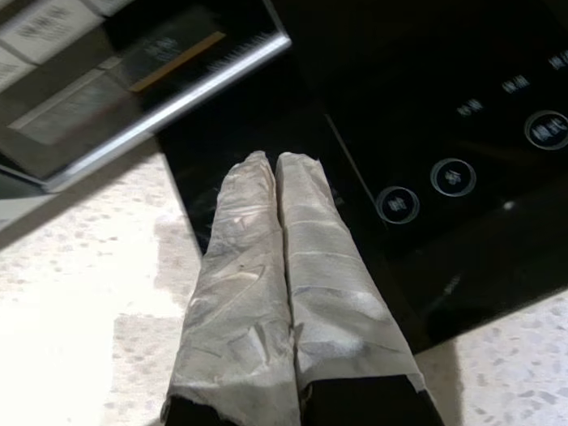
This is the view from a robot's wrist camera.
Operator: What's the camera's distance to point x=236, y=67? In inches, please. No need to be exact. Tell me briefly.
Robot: It's roughly 7 inches from the lens.
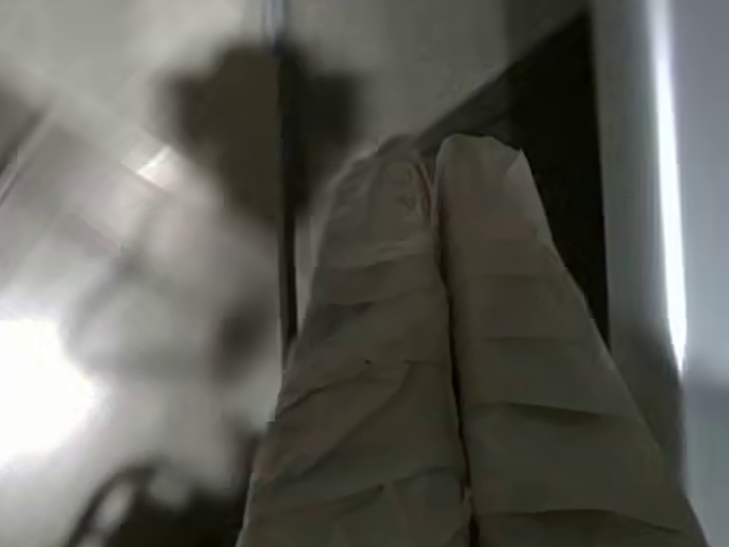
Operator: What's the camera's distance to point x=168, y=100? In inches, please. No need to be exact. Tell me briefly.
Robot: It's roughly 16 inches from the lens.
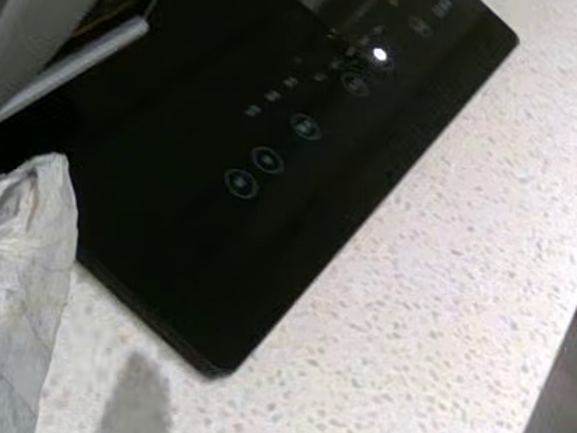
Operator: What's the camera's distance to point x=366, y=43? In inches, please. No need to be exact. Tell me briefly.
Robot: It's roughly 17 inches from the lens.
